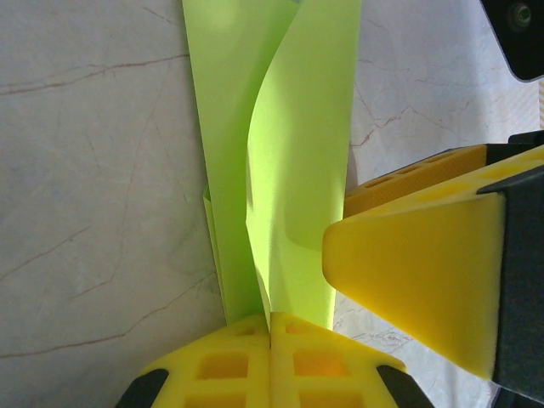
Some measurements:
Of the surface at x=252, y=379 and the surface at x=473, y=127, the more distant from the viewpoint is the surface at x=473, y=127.
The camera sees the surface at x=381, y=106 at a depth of 5.7 inches.
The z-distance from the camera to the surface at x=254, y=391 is 2.2 inches.
